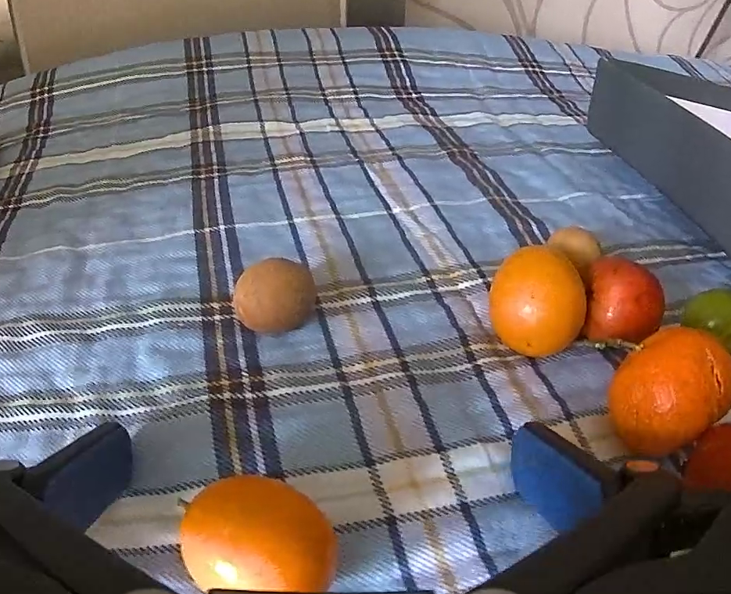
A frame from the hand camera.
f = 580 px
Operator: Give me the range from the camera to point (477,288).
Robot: 20.8 cm
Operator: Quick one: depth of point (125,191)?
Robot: 25.6 cm
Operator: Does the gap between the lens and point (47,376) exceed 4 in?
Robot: yes
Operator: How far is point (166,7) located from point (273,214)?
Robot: 30.6 cm
